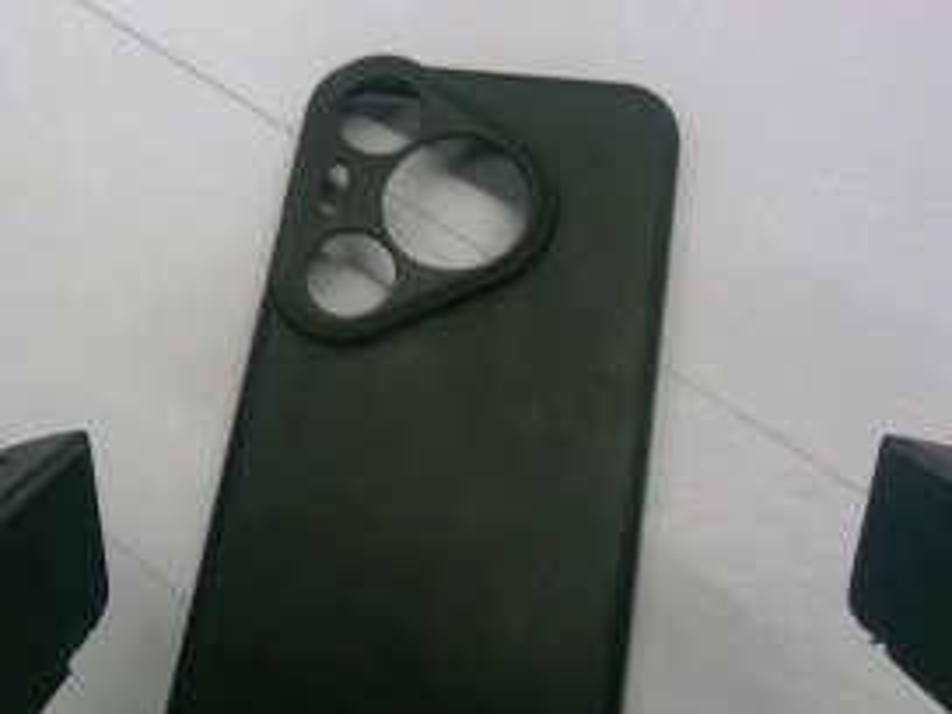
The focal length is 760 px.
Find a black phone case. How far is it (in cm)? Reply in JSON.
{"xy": [397, 694], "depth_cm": 13.0}
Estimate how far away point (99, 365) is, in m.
0.16
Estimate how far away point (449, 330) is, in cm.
14.5
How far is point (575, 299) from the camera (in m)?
0.14
